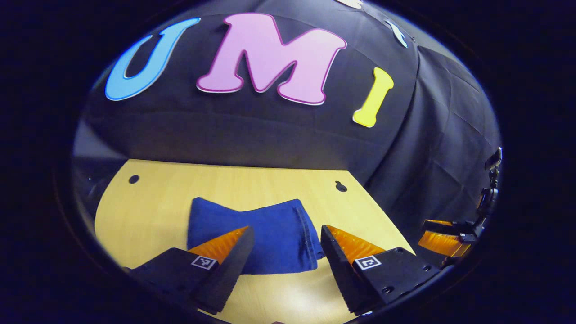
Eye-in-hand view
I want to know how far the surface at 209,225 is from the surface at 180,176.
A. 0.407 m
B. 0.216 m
B
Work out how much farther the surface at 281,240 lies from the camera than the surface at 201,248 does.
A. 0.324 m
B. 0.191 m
B
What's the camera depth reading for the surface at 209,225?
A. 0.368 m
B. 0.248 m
B
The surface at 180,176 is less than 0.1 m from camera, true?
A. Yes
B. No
B
